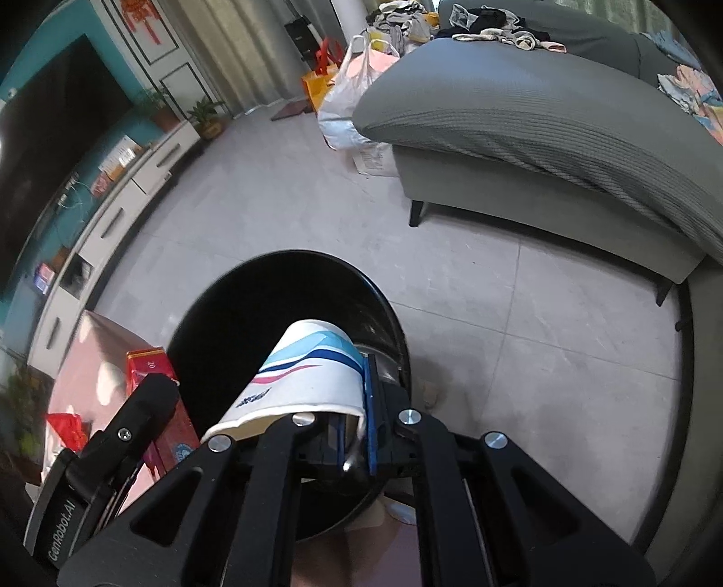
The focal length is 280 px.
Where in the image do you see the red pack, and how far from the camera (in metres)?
(149, 366), 0.109 metres

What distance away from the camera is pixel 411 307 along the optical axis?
2.045ft

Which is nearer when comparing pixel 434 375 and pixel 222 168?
pixel 434 375

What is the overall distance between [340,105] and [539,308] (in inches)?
28.97

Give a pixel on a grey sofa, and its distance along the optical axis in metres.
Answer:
[542, 126], 0.291 metres

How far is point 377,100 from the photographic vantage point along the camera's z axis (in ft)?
1.450

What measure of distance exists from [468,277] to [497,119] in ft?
1.223

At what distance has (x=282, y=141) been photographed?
1.300 metres

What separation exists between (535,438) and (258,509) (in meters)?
0.570

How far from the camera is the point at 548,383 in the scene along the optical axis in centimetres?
45.0

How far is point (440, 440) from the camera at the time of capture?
2.59 inches

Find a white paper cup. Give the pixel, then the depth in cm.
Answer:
(302,379), 9.7 cm

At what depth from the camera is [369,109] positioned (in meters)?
0.448

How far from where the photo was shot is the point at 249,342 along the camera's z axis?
0.275 metres

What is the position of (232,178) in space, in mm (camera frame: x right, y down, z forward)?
(-647, -593, 1246)

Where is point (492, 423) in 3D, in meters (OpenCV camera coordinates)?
(0.259, 0.251, 0.452)

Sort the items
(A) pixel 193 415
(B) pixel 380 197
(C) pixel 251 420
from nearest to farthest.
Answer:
1. (C) pixel 251 420
2. (A) pixel 193 415
3. (B) pixel 380 197

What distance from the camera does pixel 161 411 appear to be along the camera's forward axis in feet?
0.289

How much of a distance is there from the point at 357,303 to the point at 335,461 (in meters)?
0.154

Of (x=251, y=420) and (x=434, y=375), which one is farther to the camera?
(x=434, y=375)
